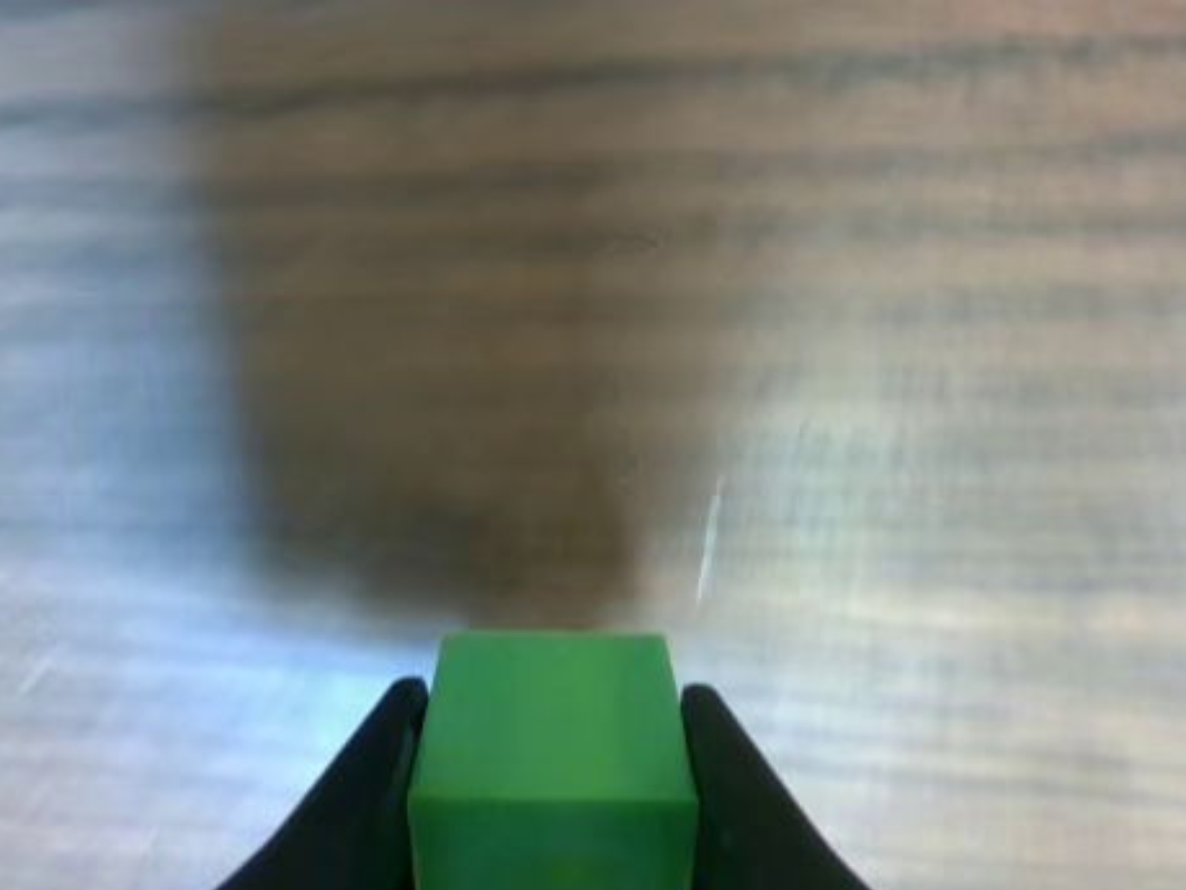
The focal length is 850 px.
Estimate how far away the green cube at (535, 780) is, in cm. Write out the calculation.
Real size ≈ 2.6 cm
Endpoints: (413, 780), (692, 780)
Size in the image = 692 - 413 = 279 px
Depth = focal length * real size / size in the image = 850 * 2.6 / 279 = 7.9 cm
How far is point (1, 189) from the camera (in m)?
0.097
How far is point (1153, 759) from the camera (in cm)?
13.0
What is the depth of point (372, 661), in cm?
12.2
